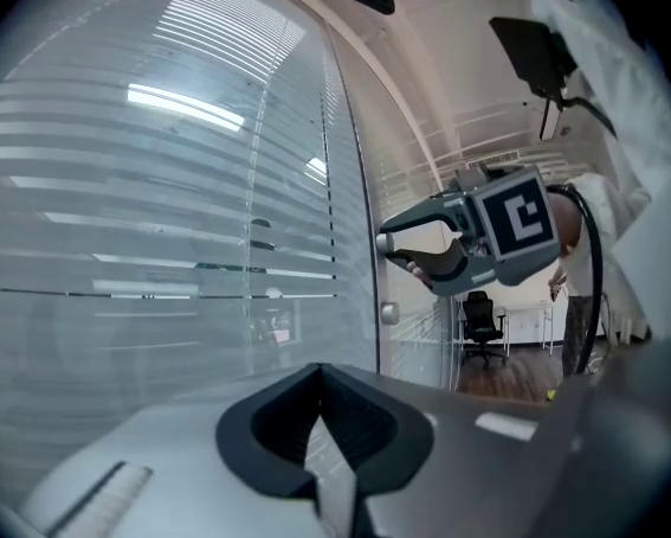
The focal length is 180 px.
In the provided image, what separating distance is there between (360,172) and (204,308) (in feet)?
0.861

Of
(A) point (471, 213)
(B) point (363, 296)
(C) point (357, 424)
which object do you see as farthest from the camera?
(B) point (363, 296)

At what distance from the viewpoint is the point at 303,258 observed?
15.3 cm

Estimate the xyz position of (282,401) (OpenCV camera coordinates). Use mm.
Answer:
(-23, 59, 66)

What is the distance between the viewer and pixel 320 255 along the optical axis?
169mm

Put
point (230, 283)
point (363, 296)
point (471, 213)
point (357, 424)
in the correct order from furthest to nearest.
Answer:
point (363, 296) → point (471, 213) → point (230, 283) → point (357, 424)

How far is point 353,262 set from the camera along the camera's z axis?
0.678ft

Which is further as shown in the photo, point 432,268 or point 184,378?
point 432,268

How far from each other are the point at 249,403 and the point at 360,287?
17.0 cm

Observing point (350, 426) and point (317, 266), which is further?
point (317, 266)

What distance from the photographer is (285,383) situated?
0.076 meters

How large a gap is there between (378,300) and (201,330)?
20.0cm

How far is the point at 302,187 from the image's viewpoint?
16.1 centimetres

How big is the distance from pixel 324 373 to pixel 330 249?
12.0 centimetres

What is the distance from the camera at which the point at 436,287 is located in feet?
0.537

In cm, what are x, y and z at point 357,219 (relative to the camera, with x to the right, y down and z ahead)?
(2.9, -6.3, 22.7)

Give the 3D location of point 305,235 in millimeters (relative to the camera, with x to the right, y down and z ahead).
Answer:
(-26, -31, 158)

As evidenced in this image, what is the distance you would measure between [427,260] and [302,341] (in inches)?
6.14

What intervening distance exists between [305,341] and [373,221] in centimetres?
18.6

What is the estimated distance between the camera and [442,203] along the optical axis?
0.175 metres

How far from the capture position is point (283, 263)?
13.6cm

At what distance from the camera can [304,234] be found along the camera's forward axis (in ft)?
0.514

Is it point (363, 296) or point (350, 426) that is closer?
point (350, 426)
